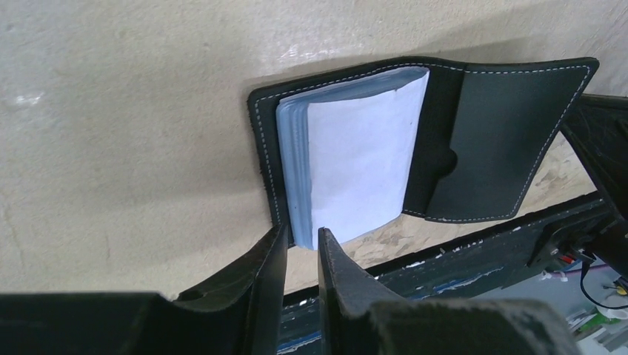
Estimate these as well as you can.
1. Going by depth from the camera, is the point at (309, 174) the nearer one relative to the point at (225, 276)?
No.
2. Hey, which is nearer the camera, the point at (405, 240) or the credit cards at (363, 159)?
The credit cards at (363, 159) is nearer the lens.
3. How far from the card holder at (511, 140) is the point at (405, 240), in metres?
Straight line: 0.115 meters.
4. Estimate, in the real 3D scene, the distance from the point at (542, 291) to the credit cards at (363, 159). Report lengths in metres.
Estimated: 0.479 meters.
